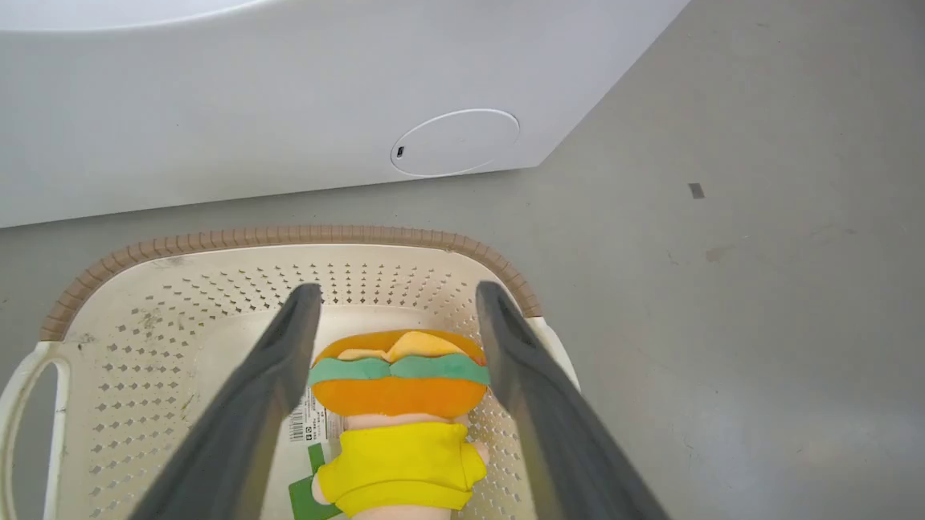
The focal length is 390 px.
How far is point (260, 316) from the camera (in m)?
0.368
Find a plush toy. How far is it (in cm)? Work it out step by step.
Position in the image: (401, 379)
Endpoints: (341, 449), (487, 449)
Apparent size = 487 - 341 = 146 px
Real size: about 10.6 cm
Distance = focal length * real size / apparent size = 390 * 10.6 / 146 = 28.3 cm
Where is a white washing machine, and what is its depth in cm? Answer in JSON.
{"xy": [98, 102], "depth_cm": 22.1}
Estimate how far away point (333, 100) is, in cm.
25.4
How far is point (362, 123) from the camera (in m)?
0.284
